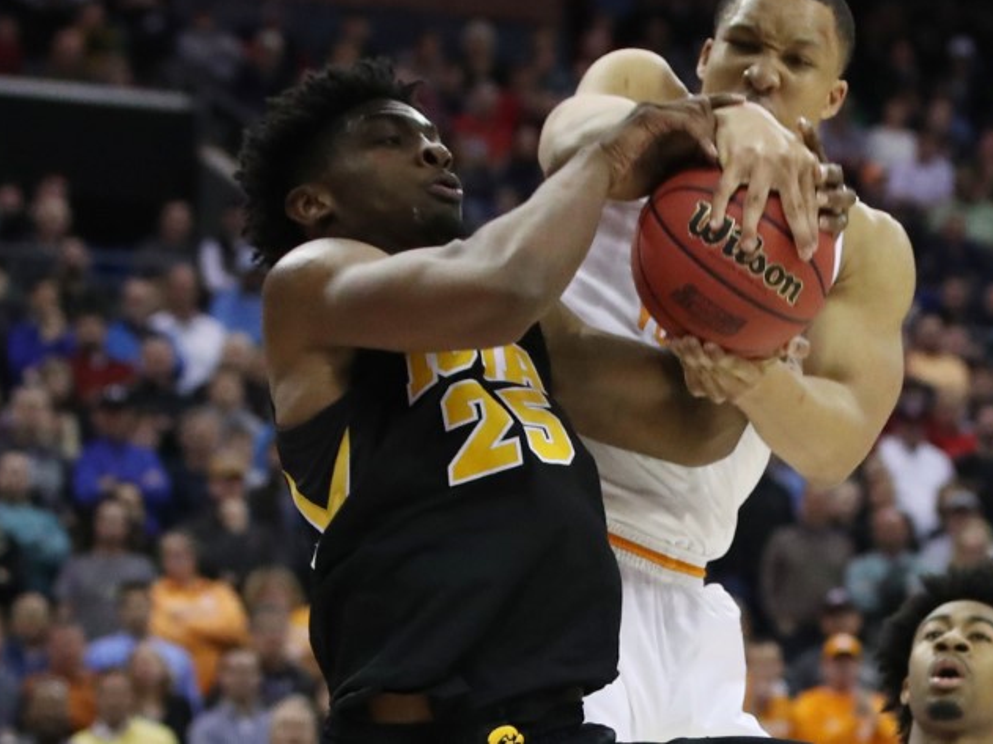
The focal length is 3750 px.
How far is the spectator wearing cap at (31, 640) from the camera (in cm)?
1571.0
